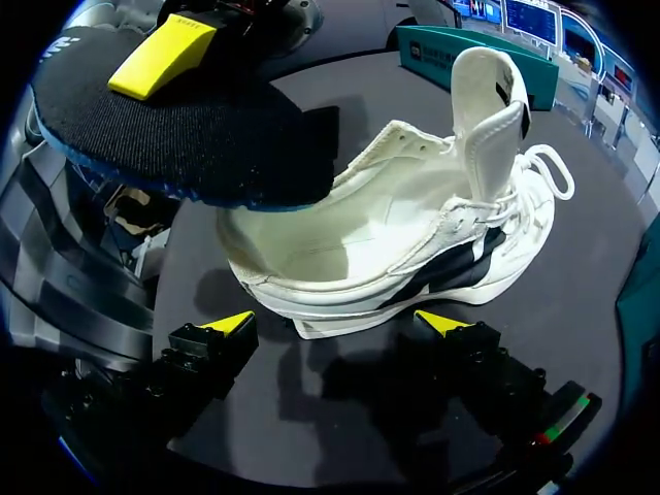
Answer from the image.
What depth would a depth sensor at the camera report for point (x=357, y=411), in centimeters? about 13 cm
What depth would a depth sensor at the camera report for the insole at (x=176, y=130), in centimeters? about 4 cm
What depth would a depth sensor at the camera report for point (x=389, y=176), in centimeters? about 14 cm
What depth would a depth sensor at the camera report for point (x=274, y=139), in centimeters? about 6 cm
